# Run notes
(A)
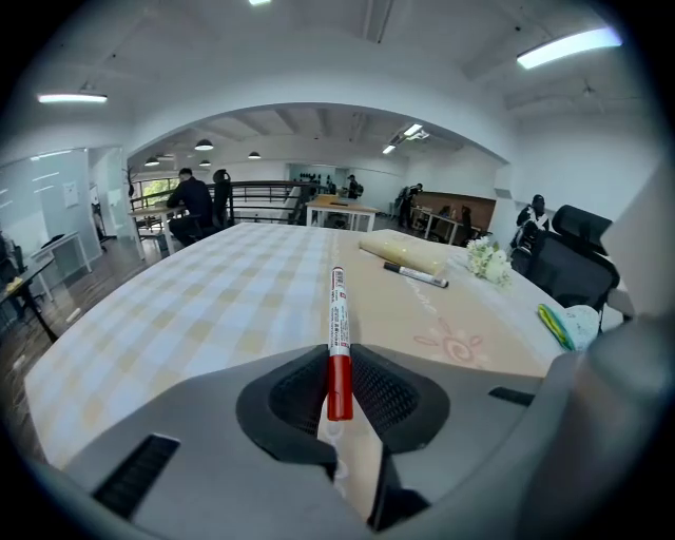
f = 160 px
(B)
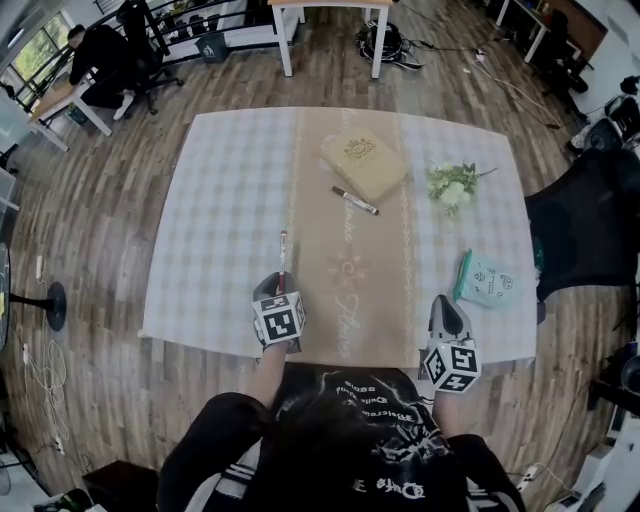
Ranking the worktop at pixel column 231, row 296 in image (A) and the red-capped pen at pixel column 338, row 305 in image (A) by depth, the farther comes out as the worktop.
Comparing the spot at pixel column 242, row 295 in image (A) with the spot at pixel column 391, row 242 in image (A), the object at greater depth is the spot at pixel column 391, row 242 in image (A).
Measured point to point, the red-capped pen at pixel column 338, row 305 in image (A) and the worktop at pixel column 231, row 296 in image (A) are 0.20m apart.
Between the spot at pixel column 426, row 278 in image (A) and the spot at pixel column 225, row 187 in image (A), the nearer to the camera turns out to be the spot at pixel column 426, row 278 in image (A).
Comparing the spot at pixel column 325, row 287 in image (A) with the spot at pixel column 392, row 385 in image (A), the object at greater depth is the spot at pixel column 325, row 287 in image (A).
